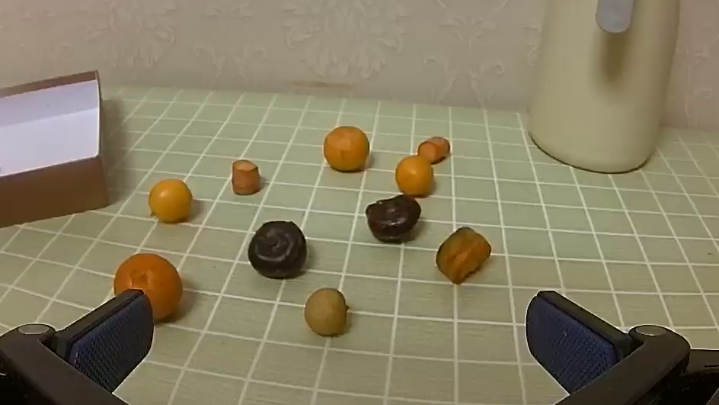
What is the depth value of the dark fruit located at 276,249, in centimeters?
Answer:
Somewhere near 38.4 cm.
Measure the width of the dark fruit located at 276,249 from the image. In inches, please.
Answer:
roughly 1.6 in
